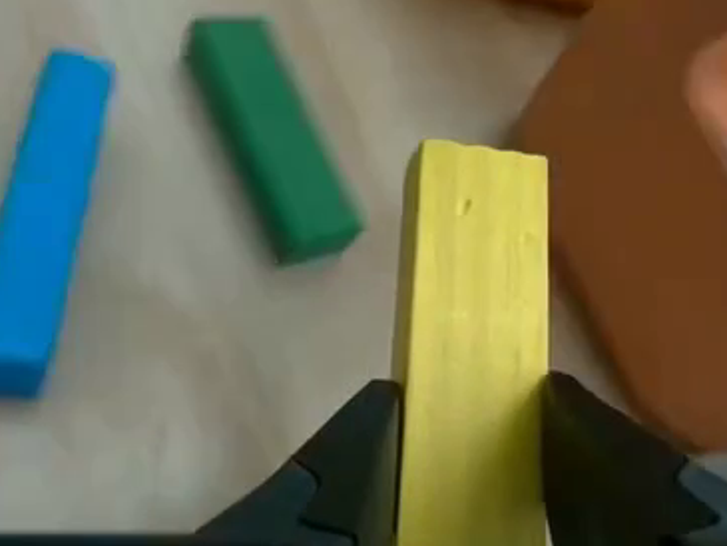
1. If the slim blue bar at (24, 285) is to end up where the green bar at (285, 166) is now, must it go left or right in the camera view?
Right.
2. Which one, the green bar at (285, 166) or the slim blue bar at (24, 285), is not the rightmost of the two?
The slim blue bar.
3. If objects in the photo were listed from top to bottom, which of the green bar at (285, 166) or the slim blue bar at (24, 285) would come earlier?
The green bar.
